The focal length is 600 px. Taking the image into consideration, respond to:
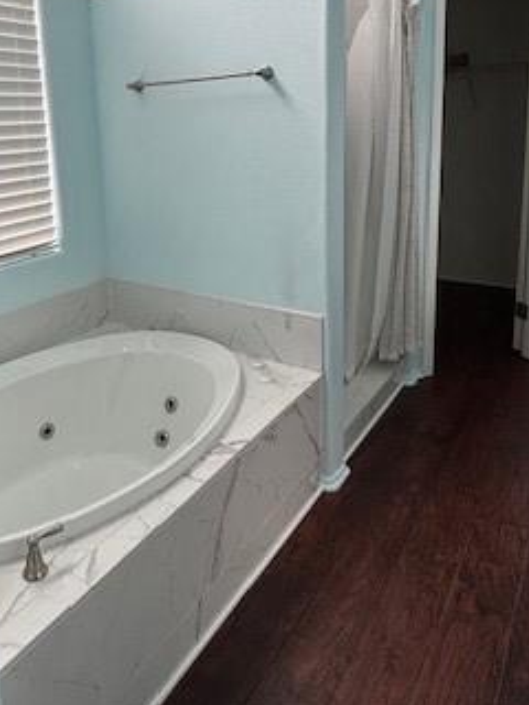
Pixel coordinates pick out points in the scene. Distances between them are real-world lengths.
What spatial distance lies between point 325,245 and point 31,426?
47.5 inches

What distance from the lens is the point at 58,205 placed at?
225 cm

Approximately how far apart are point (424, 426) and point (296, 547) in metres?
0.97

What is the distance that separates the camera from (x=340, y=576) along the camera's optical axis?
2003 millimetres

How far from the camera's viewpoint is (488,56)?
13.7 feet

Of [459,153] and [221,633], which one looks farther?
[459,153]

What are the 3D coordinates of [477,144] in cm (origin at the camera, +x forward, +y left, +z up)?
(441, -150, 152)

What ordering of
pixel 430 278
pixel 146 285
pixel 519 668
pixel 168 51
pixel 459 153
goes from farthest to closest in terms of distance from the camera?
pixel 459 153 → pixel 430 278 → pixel 146 285 → pixel 168 51 → pixel 519 668

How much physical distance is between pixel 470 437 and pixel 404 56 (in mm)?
1574

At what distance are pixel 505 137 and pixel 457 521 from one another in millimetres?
3073

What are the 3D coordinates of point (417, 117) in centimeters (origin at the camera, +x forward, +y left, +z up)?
(271, -68, 107)

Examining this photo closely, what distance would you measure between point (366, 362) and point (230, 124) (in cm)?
117

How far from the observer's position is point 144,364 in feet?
7.64

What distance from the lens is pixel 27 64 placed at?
6.47 feet

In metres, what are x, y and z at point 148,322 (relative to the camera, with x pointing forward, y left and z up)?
(2.57, 0.50, 0.14)

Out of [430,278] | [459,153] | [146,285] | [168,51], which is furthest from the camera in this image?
[459,153]

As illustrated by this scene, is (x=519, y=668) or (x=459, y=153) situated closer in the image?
(x=519, y=668)

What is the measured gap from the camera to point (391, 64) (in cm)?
231

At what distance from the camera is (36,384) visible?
211 centimetres

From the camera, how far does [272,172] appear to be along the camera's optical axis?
207cm

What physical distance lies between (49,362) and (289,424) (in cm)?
89

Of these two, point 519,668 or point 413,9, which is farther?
point 413,9

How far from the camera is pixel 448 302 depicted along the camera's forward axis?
174 inches
